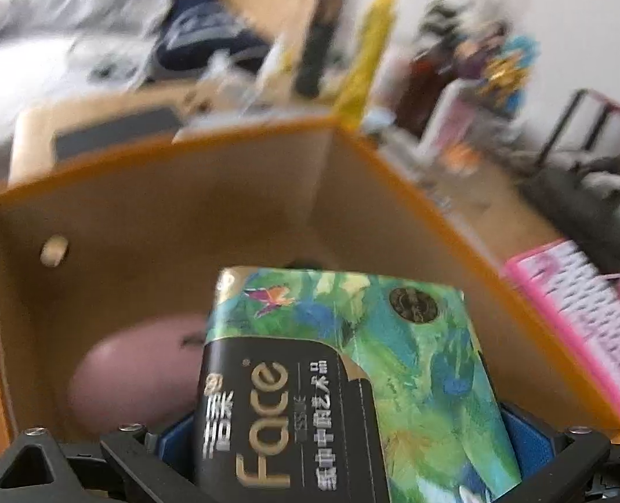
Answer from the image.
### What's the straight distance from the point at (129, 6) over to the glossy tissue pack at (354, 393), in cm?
187.0 centimetres.

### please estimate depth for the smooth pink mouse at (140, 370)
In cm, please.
23.7 centimetres.

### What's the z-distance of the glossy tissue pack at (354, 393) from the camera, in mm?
105 millimetres.

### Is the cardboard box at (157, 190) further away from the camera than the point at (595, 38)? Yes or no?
No.

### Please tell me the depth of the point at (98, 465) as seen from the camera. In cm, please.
7.7 centimetres.

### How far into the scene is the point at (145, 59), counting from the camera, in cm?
126.9 centimetres.

